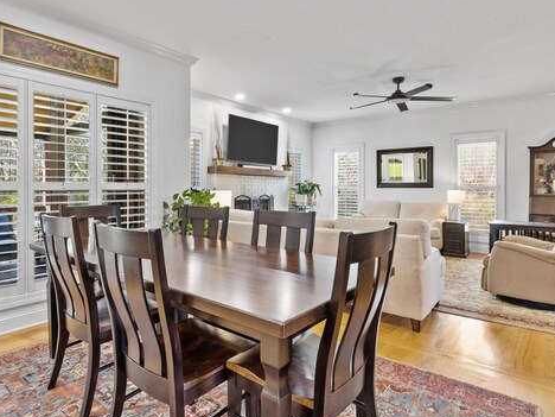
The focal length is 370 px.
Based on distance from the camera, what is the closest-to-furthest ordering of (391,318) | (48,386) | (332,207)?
(48,386) < (391,318) < (332,207)

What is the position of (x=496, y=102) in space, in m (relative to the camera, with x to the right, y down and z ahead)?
(3.67, -1.79, 6.30)

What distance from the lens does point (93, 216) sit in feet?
8.54

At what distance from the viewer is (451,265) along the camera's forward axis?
544 cm

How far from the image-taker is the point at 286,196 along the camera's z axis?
751cm

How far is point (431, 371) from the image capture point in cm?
242

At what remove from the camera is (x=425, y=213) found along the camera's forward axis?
6.53m

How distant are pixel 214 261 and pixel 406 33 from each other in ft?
9.88

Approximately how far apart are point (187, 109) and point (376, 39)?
7.12 feet

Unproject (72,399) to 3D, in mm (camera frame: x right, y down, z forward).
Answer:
(-1126, 1044, 2013)

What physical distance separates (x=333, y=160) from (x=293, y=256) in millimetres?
6352

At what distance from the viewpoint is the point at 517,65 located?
453cm

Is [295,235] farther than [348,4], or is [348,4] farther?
[348,4]

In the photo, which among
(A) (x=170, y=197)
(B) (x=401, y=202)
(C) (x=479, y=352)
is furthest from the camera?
(B) (x=401, y=202)

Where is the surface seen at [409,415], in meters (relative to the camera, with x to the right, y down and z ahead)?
(0.67, 1.06, 1.98)

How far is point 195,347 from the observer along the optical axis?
1.57 meters

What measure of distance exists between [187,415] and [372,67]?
4.12m

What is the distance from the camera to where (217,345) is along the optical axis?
62.6 inches

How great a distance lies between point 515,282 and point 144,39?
4.35 meters

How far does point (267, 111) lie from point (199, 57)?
2.84 metres

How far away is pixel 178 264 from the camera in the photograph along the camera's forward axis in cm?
176

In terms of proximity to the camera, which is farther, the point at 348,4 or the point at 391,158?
the point at 391,158

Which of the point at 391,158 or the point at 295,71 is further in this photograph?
the point at 391,158
